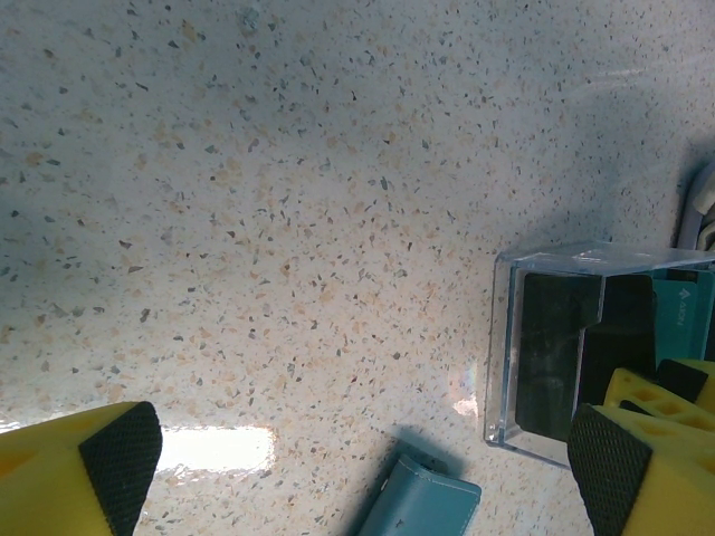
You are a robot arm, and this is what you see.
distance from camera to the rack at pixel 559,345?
The camera is 21.0 centimetres from the rack at pixel 559,345.
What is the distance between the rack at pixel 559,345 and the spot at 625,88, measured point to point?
Roughly 16.7 centimetres in a straight line.
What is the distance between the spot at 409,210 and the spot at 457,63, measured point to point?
About 6.6 centimetres apart.
